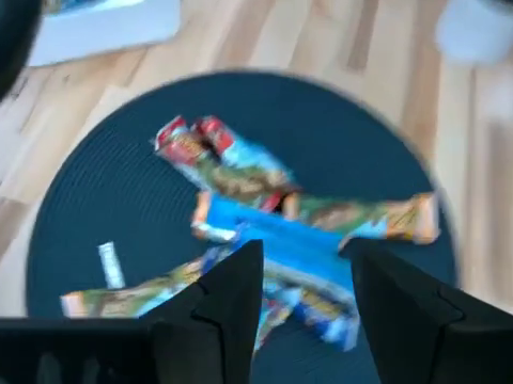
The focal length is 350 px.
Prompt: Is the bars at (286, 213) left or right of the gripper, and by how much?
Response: left: 0.003 meters

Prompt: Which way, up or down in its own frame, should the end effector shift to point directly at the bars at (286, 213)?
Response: down

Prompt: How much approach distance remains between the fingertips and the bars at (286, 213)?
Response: approx. 0.188 meters

